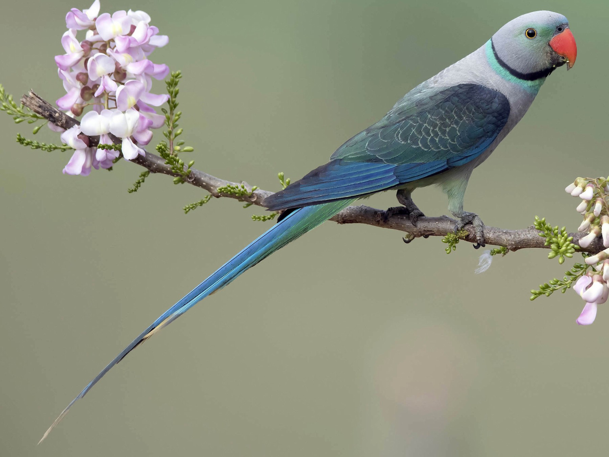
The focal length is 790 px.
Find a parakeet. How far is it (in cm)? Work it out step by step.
Pixel: (409, 146)
Edges: (44, 435), (570, 33)
Size in pixels = sqrt((570 - 44)^2 + (435 - 33)^2) = 662 px
Real size ≈ 35.0 cm
Depth = focal length * real size / size in pixels = 790 * 35.0 / 662 = 41.8 cm
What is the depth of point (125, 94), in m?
0.366
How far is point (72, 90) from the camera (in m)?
0.379
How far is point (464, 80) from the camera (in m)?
0.444
